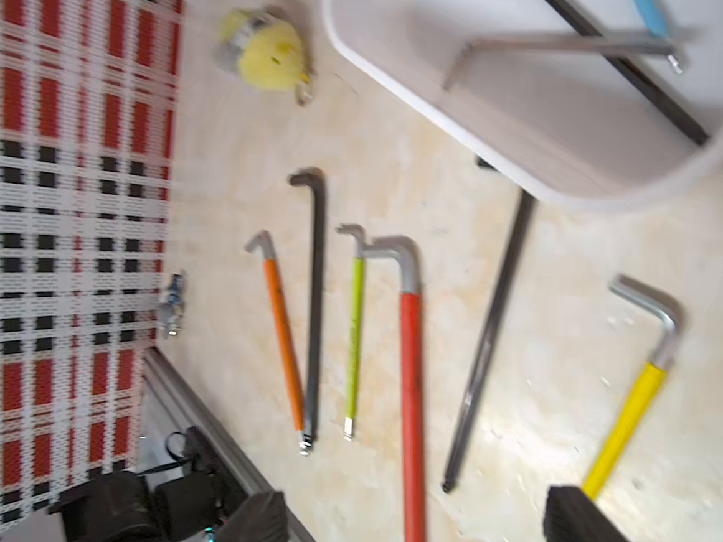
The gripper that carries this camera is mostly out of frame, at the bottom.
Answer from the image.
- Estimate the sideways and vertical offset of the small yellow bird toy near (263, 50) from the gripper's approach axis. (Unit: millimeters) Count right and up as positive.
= -122, 97
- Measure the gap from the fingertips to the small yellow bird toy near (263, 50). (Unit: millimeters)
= 364
